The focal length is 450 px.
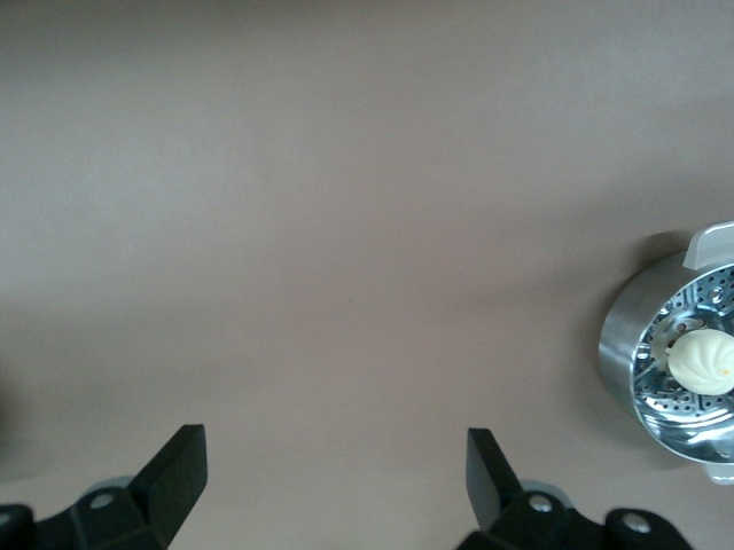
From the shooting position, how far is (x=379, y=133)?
1.653ft

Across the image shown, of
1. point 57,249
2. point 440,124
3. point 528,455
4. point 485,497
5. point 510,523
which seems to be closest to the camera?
point 510,523

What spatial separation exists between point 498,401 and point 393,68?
0.427 metres

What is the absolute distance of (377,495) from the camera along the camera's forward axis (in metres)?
0.614

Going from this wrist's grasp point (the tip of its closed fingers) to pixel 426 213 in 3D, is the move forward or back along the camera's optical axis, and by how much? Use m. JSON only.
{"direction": "forward", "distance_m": 0.359}

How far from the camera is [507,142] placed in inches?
19.74

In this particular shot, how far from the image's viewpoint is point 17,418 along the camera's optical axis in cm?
60.4

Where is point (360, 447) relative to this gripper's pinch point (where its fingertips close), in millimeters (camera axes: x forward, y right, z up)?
(433, -2, -171)

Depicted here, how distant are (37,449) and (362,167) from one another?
596 mm

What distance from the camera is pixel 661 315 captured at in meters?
0.540

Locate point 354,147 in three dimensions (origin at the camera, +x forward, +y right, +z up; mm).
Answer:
(508, -17, 148)

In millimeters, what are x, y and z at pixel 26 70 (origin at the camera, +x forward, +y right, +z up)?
(500, -390, 235)

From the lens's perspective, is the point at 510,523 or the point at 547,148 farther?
the point at 547,148

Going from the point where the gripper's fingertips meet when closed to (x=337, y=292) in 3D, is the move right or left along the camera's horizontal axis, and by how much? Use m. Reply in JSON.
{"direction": "left", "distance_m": 0.029}

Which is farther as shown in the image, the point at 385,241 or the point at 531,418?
the point at 531,418

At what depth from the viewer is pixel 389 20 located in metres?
0.477

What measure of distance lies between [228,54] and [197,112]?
73mm

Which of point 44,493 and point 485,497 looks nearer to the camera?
point 485,497

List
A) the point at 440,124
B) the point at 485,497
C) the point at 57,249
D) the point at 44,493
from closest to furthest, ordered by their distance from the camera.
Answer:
the point at 485,497, the point at 440,124, the point at 57,249, the point at 44,493

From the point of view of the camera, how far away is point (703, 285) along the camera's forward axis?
529 millimetres

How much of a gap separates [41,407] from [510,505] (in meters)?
0.700

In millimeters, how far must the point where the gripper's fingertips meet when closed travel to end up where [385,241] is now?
383

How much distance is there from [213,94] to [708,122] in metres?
0.555

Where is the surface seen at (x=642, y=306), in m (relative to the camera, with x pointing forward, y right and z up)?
(0.484, 0.300, -0.033)

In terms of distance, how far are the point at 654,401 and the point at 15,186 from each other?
2.760 ft

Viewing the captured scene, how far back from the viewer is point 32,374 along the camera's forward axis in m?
0.588

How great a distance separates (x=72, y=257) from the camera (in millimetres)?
549
